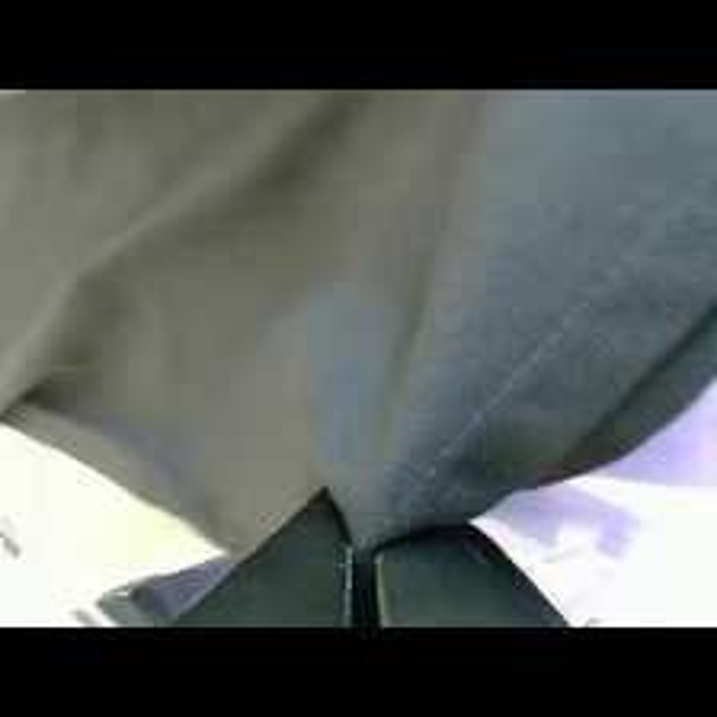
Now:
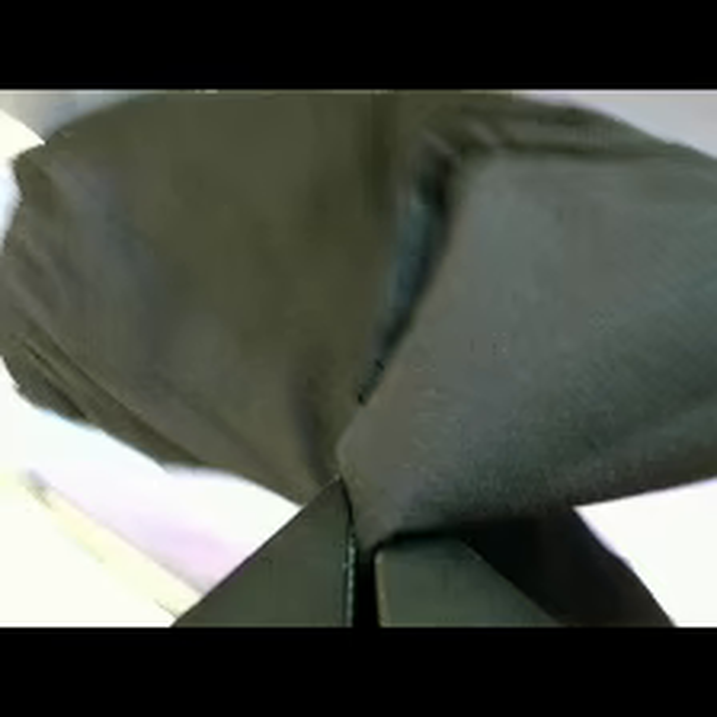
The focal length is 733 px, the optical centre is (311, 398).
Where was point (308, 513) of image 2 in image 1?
on the gripper
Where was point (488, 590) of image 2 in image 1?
on the gripper
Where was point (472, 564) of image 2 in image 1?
on the gripper
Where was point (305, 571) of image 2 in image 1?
on the gripper
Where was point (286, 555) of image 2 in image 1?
on the gripper
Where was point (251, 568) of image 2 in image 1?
on the gripper
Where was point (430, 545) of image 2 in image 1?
on the gripper
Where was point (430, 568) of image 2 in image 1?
on the gripper
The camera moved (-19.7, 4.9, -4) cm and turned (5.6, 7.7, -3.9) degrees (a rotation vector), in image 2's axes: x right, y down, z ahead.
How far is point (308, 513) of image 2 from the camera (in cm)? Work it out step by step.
Match in image 1: it moves with the camera, so can't triangulate
Estimated depth ≈ 14.8 cm
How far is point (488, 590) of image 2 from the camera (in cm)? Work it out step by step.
Match in image 1: it moves with the camera, so can't triangulate
Estimated depth ≈ 11.3 cm
